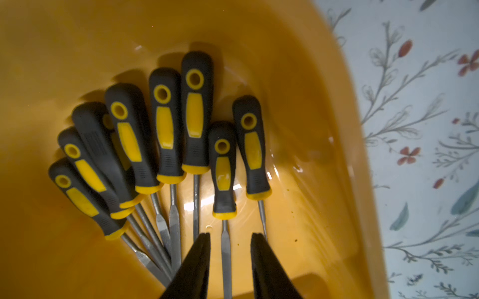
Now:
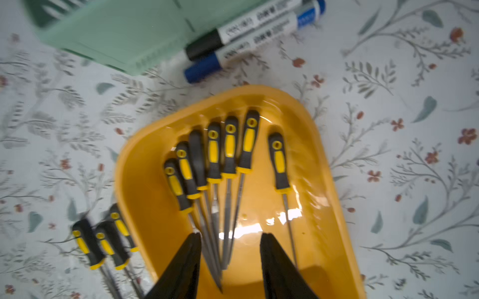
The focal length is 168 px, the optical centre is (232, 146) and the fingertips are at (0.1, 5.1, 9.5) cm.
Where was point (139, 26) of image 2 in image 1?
out of view
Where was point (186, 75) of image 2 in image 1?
out of view
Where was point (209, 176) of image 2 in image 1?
[137, 184]
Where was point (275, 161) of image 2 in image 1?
[246, 151]
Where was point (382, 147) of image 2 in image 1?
[431, 107]
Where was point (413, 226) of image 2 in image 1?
[448, 218]
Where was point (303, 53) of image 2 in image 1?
out of view
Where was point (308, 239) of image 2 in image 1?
[302, 246]
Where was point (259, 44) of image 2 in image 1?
out of view
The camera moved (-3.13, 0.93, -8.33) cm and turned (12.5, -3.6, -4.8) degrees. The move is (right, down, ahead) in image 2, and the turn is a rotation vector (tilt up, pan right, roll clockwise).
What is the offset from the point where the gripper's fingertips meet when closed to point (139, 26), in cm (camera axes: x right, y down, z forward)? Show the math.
In image 1: out of view, so can't triangulate
Depth by eye ≈ 12.4 cm
Right of the camera ≈ -6.9 cm
Down from the camera ≈ -8.3 cm
Offset = (right, down, depth) - fingertips = (-6.9, -8.3, 12.4) - (0.1, 5.1, 9.5) = (-7.0, -13.4, 2.9) cm
Between the fingers? no
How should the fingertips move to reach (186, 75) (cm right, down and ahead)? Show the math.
In image 1: out of view, so can't triangulate
Depth by eye ≈ 17.4 cm
Right of the camera ≈ -4.8 cm
Down from the camera ≈ -6.9 cm
Offset = (right, down, depth) - fingertips = (-4.8, -6.9, 17.4) - (0.1, 5.1, 9.5) = (-4.9, -12.0, 7.9) cm
Between the fingers? no
